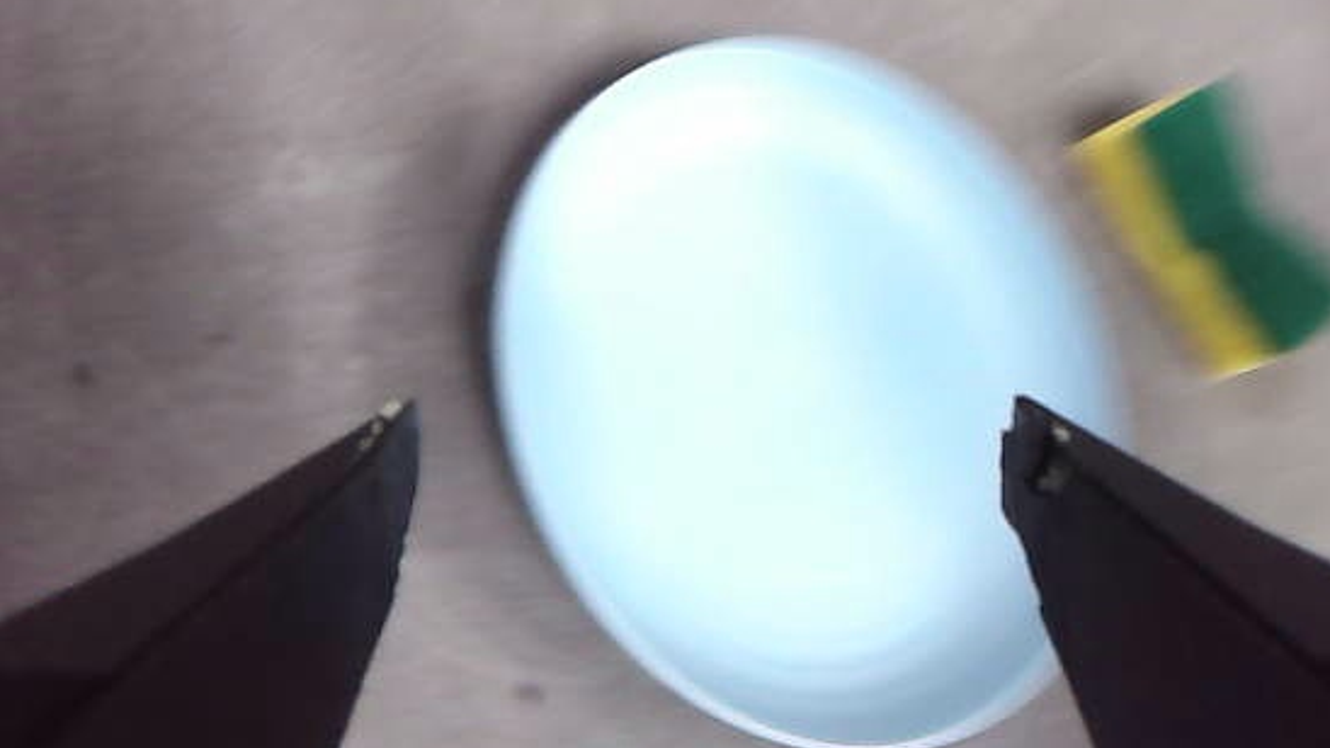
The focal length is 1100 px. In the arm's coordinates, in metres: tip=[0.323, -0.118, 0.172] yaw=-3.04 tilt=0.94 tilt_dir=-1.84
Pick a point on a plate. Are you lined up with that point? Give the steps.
Plate: pixel (804, 387)
Where the gripper would land if it went straight down: (411, 621)
Gap right in the image ≈ 0.107 m
Gap up in the image ≈ 0.072 m
Image right, in the arm's axes = (cos(yaw), sin(yaw)) = (cos(-3.04), sin(-3.04)) = (-0.995, -0.101)
Image up, in the arm's axes = (-sin(yaw), cos(yaw)) = (0.101, -0.995)
Move = gap right * image right + gap up * image up = 0.107 * (-0.995, -0.101) + 0.072 * (0.101, -0.995) = (-0.099, -0.082) m
Goal = tip + move = (0.323, -0.118) + (-0.099, -0.082) = (0.224, -0.200) m
Length of the move = sqrt((-0.099)^2 + (-0.082)^2) = 0.129 m
Lined up (within 0.02 m)? 0.129 >= 0.02, so no
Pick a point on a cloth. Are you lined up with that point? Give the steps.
Cloth: pixel (1217, 222)
Where the gripper would land if it went straight down: (411, 621)
Gap right in the image ≈ 0.270 m
Gap up in the image ≈ 0.151 m
Image right, in the arm's axes = (cos(yaw), sin(yaw)) = (cos(-3.04), sin(-3.04)) = (-0.995, -0.101)
Image up, in the arm's axes = (-sin(yaw), cos(yaw)) = (0.101, -0.995)
Move = gap right * image right + gap up * image up = 0.270 * (-0.995, -0.101) + 0.151 * (0.101, -0.995) = (-0.253, -0.178) m
Goal = tip + move = (0.323, -0.118) + (-0.253, -0.178) = (0.070, -0.296) m
Length of the move = sqrt((-0.253)^2 + (-0.178)^2) = 0.309 m
Lined up (within 0.02 m)? 0.309 >= 0.02, so no
